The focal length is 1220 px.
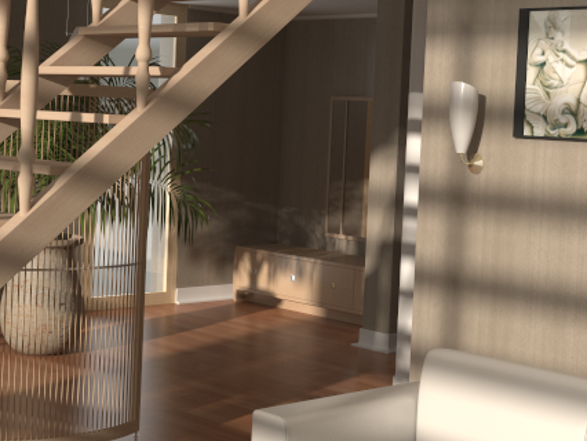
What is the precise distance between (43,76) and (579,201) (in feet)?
6.96

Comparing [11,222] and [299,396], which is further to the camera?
[299,396]

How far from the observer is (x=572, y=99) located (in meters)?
4.41

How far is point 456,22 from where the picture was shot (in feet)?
15.8

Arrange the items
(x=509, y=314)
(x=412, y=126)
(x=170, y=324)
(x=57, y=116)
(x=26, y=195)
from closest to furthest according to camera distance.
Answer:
(x=26, y=195), (x=57, y=116), (x=509, y=314), (x=412, y=126), (x=170, y=324)

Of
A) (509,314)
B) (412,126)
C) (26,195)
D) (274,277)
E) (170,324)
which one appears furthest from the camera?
(274,277)

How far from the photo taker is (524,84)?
4.55 metres

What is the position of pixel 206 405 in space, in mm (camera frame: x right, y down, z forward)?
(-459, 976, 6533)

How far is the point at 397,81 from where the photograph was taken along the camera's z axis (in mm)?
8106

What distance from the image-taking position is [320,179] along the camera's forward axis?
33.5ft

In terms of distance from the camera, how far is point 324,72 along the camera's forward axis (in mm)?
10149

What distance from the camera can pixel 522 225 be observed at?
4603 mm

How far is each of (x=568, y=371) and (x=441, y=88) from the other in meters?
1.23

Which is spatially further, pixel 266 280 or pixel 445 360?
pixel 266 280

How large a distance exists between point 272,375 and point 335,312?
216 centimetres

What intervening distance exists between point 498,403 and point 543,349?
1.68 ft

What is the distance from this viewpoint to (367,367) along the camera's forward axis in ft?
25.3

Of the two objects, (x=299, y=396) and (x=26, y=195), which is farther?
(x=299, y=396)

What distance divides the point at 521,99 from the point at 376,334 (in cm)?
393

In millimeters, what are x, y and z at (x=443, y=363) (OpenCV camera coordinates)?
(531, 504, 4341)

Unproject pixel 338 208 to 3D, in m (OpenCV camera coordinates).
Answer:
(0.37, -0.10, 10.05)

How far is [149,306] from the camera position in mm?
9723

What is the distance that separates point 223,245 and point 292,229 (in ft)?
2.09
